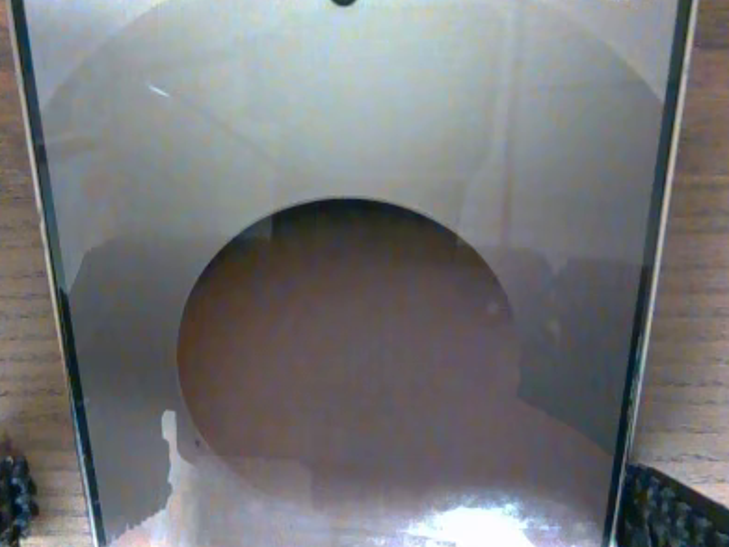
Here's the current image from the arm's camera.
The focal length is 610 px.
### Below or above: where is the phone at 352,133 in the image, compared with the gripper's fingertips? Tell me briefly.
In the image, the phone at 352,133 is above the gripper's fingertips.

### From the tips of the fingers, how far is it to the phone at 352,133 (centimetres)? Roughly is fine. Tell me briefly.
Measured at the fingertips, my distance to the phone at 352,133 is 6 centimetres.

